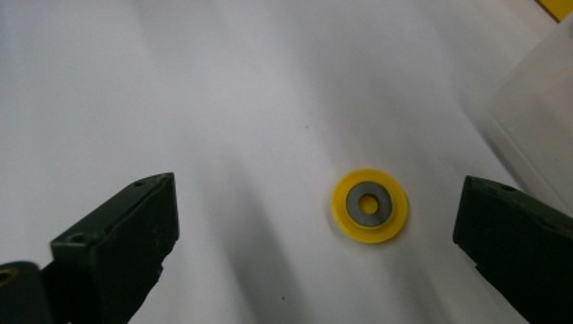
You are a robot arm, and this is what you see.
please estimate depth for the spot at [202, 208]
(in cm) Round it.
13 centimeters
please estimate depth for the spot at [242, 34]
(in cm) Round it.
16 centimeters
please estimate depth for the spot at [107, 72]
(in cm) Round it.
16 centimeters
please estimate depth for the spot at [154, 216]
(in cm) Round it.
8 centimeters
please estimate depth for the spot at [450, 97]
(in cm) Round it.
13 centimeters
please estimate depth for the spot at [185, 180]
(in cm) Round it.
13 centimeters
